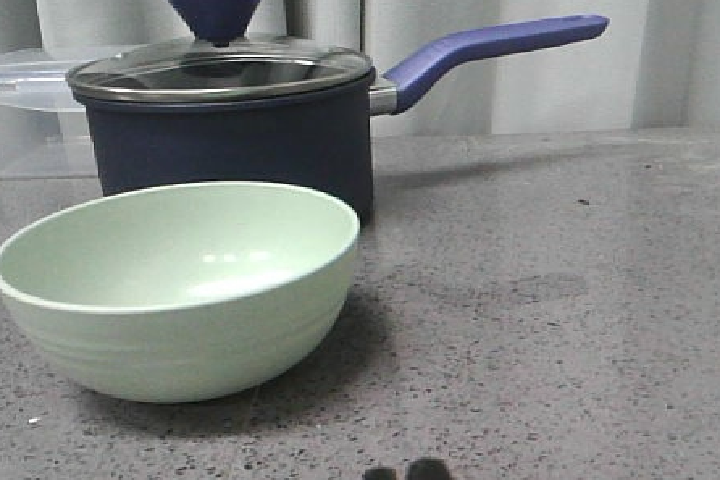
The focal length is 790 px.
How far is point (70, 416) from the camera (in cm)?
29.7
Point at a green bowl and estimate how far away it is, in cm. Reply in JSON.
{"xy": [180, 286], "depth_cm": 36.0}
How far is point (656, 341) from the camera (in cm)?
33.2
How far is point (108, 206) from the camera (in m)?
0.35
